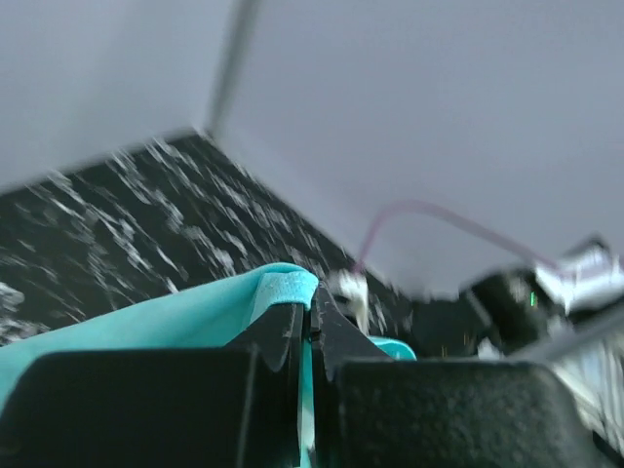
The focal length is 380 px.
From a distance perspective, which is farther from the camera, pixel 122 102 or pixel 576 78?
pixel 122 102

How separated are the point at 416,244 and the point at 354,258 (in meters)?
0.154

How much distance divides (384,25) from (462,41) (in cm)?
15.0

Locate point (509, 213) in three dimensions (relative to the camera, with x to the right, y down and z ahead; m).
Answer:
(0.401, -0.050, 0.774)

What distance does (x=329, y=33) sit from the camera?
0.781m

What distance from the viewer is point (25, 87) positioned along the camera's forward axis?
587mm

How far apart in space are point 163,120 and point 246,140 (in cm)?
21.6

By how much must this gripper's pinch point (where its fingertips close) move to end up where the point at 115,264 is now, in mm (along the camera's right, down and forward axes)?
(-349, 29, 520)

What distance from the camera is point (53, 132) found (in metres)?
0.680

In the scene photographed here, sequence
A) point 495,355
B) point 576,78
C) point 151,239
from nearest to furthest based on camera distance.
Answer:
point 495,355 → point 576,78 → point 151,239

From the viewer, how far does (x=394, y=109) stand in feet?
2.584

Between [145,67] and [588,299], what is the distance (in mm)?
834

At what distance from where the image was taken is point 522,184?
0.735 meters

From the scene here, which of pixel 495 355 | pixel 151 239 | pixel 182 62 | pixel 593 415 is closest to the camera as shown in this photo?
pixel 495 355

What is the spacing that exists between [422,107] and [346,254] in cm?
37.7

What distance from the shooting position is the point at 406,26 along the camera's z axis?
0.704m

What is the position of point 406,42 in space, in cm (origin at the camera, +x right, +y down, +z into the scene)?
(17.6, -37.1, 71.7)

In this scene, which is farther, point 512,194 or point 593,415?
point 593,415

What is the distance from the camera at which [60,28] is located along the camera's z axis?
0.569 m

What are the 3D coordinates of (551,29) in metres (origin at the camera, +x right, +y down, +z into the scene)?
(0.382, -0.334, 0.603)

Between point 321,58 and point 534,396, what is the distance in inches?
34.58

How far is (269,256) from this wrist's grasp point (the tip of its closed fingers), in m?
0.688

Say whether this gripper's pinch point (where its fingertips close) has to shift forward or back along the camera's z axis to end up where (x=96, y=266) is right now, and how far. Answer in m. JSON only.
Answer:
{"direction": "forward", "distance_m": 0.505}

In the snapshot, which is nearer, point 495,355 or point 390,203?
point 495,355

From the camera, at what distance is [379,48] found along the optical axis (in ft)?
2.446

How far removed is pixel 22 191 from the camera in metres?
0.691

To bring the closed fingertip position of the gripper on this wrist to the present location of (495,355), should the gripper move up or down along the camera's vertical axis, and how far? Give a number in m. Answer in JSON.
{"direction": "down", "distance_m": 0.098}
